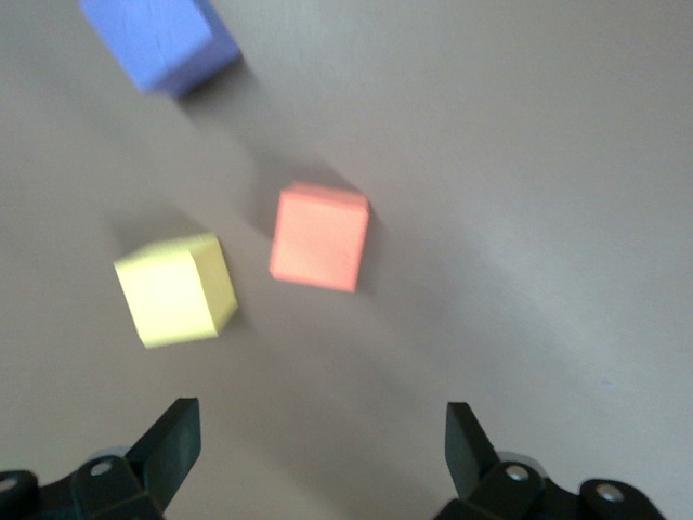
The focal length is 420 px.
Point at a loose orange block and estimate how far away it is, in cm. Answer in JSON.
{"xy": [319, 237], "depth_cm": 29.3}
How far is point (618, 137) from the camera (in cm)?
32.8
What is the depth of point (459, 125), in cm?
32.7
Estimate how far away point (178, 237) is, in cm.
35.7
